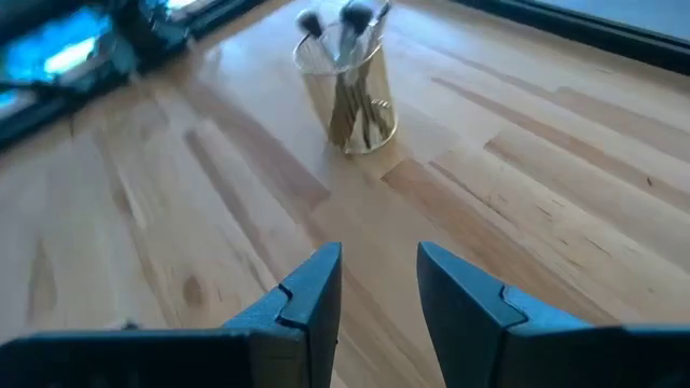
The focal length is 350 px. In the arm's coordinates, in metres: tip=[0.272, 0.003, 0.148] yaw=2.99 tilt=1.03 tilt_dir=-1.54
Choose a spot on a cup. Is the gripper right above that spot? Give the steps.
Cup: at (352, 106)
Where the gripper would land: (437, 362)
Gap right in the picture ≈ -0.041 m
Gap up in the picture ≈ 0.205 m
Picture right, in the arm's axes = (cos(yaw), sin(yaw)) = (cos(2.99), sin(2.99)) = (-0.989, 0.151)
Picture up, in the arm's axes = (-sin(yaw), cos(yaw)) = (-0.151, -0.989)
Move = gap right * picture right + gap up * picture up = -0.041 * (-0.989, 0.151) + 0.205 * (-0.151, -0.989) = (0.010, -0.209) m
Goal = tip + move = (0.272, 0.003) + (0.010, -0.209) = (0.282, -0.206) m
Length of the move = sqrt(0.010^2 + (-0.209)^2) = 0.209 m
Lined up (within 0.02 m)? 0.209 >= 0.02, so no
